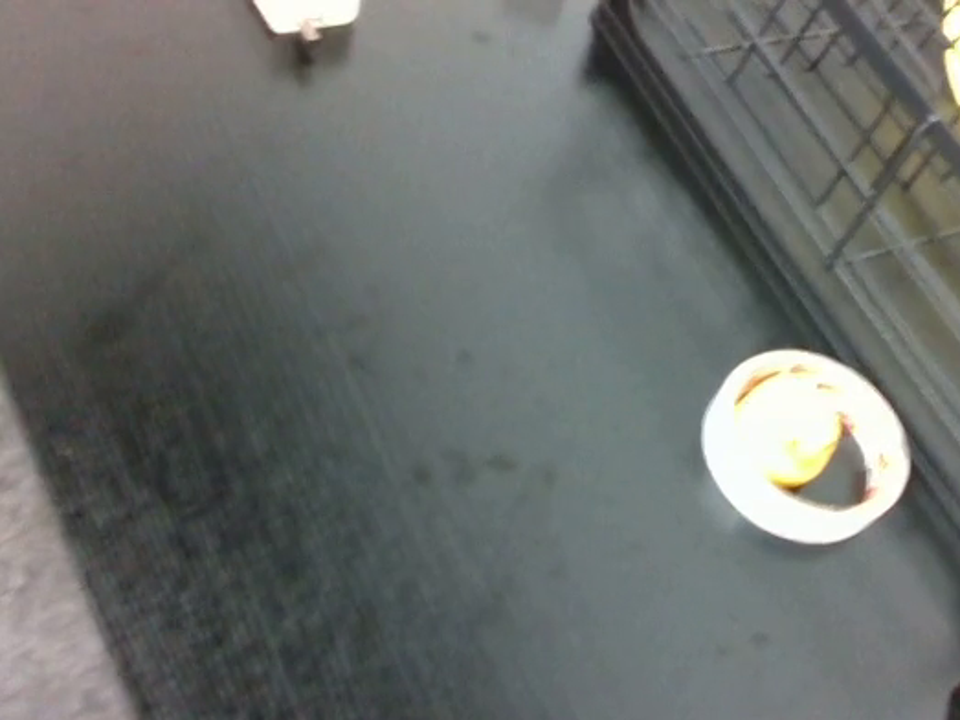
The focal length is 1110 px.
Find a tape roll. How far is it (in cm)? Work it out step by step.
Position in the image: (781, 513)
Edge pixels: (731, 374), (876, 519)
Apparent size = sqrt((876 - 731)^2 + (519 - 374)^2) = 205 px
Real size: about 9.2 cm
Distance from the camera = focal length * real size / apparent size = 1110 * 9.2 / 205 = 49.8 cm
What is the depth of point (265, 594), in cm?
41.6
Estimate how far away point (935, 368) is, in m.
0.537
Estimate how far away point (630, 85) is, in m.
0.606
